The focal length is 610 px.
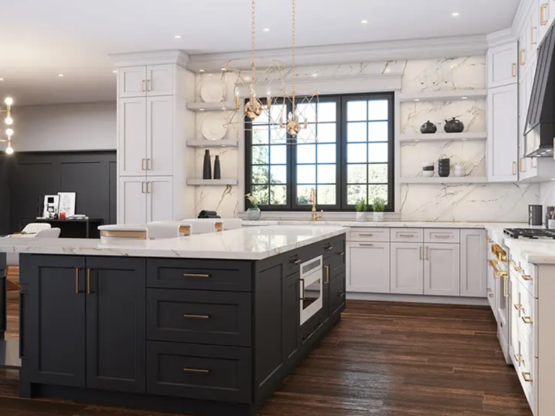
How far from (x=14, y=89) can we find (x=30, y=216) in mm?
2499

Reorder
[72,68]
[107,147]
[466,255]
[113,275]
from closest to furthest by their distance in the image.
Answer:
[113,275] < [466,255] < [72,68] < [107,147]

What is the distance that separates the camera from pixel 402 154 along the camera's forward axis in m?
7.06

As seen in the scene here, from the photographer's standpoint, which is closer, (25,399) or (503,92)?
(25,399)

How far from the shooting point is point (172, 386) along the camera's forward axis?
306 centimetres

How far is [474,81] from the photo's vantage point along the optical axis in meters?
6.80

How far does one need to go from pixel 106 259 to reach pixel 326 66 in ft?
15.6

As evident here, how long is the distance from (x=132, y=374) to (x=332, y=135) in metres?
4.74

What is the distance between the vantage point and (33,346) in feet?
10.7

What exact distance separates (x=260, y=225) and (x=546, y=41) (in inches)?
148

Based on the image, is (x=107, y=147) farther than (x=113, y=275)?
Yes

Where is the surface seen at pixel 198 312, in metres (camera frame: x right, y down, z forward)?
(-0.39, 0.52, 3.04)

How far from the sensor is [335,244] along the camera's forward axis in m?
5.06

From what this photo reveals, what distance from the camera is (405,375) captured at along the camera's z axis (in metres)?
3.82

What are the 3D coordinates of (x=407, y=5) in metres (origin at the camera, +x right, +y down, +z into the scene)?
(1.15, -1.80, 5.46)

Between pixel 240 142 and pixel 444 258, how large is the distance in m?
2.82

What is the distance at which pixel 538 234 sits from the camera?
3886 millimetres

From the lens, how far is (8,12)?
18.5 ft

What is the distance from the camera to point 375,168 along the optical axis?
7199 millimetres

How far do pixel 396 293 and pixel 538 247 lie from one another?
11.6 feet

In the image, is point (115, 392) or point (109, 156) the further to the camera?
point (109, 156)

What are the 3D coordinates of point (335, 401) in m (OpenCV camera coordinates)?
(0.31, 1.04, 3.32)

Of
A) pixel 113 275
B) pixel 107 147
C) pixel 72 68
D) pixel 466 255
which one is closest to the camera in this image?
pixel 113 275
